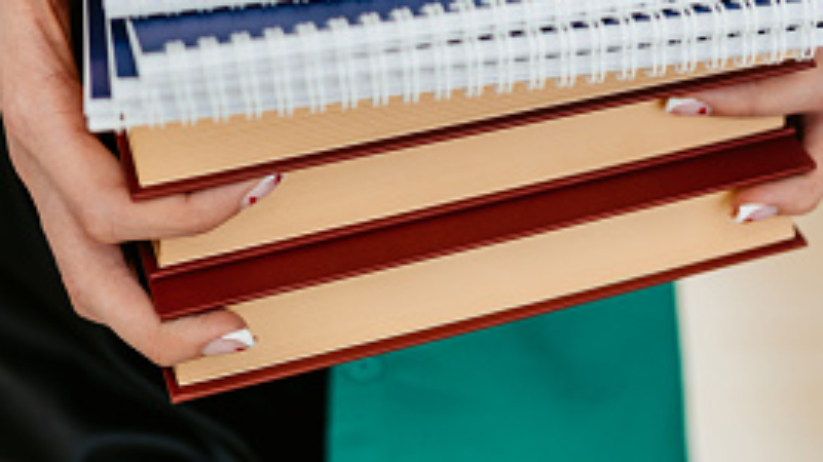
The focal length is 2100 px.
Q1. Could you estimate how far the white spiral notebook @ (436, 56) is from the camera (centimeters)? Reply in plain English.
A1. Looks like 57.6 centimeters.

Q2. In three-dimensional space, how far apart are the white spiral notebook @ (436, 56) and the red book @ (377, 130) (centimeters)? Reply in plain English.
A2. approx 4.6 centimeters

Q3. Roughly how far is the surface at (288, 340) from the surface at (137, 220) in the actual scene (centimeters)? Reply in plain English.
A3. Around 8.4 centimeters.

